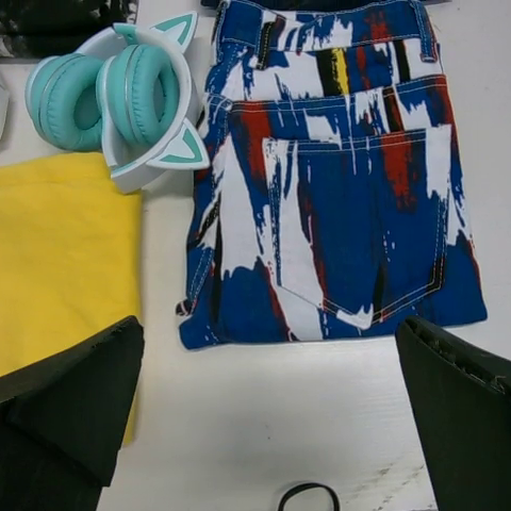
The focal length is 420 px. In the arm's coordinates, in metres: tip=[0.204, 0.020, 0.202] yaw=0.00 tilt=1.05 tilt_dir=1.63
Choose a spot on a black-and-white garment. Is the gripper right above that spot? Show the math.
Black-and-white garment: pixel (37, 29)
Going straight down, the gripper lands at: (293, 336)
Error right in the image ≈ -0.244 m
Error up in the image ≈ 0.294 m
Image right, in the arm's axes = (cos(yaw), sin(yaw)) = (cos(0.00), sin(0.00)) = (1.000, 0.000)
Image up, in the arm's axes = (-sin(yaw), cos(yaw)) = (0.000, 1.000)
Move = error right × image right + error up × image up = -0.244 × (1.000, 0.000) + 0.294 × (0.000, 1.000) = (-0.244, 0.294) m
New position = tip + move = (0.204, 0.020) + (-0.244, 0.294) = (-0.040, 0.314) m
Length of the move = √((-0.244)² + 0.294²) = 0.382 m
Lined up (within 0.02 m)? 0.382 ≥ 0.02, so no
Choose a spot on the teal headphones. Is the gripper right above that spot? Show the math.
Teal headphones: pixel (66, 105)
Going straight down, the gripper lands at: (293, 336)
Error right in the image ≈ -0.185 m
Error up in the image ≈ 0.189 m
Image right, in the arm's axes = (cos(yaw), sin(yaw)) = (cos(0.00), sin(0.00)) = (1.000, 0.000)
Image up, in the arm's axes = (-sin(yaw), cos(yaw)) = (0.000, 1.000)
Move = error right × image right + error up × image up = -0.185 × (1.000, 0.000) + 0.189 × (0.000, 1.000) = (-0.185, 0.189) m
New position = tip + move = (0.204, 0.020) + (-0.185, 0.189) = (0.019, 0.209) m
Length of the move = √((-0.185)² + 0.189²) = 0.264 m
Lined up (within 0.02 m)? 0.264 ≥ 0.02, so no
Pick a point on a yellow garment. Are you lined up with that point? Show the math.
Yellow garment: pixel (35, 242)
Going straight down, the gripper lands at: (293, 336)
Error right in the image ≈ -0.227 m
Error up in the image ≈ 0.083 m
Image right, in the arm's axes = (cos(yaw), sin(yaw)) = (cos(0.00), sin(0.00)) = (1.000, 0.000)
Image up, in the arm's axes = (-sin(yaw), cos(yaw)) = (0.000, 1.000)
Move = error right × image right + error up × image up = -0.227 × (1.000, 0.000) + 0.083 × (0.000, 1.000) = (-0.227, 0.083) m
New position = tip + move = (0.204, 0.020) + (-0.227, 0.083) = (-0.023, 0.103) m
Length of the move = √((-0.227)² + 0.083²) = 0.242 m
Lined up (within 0.02 m)? 0.242 ≥ 0.02, so no
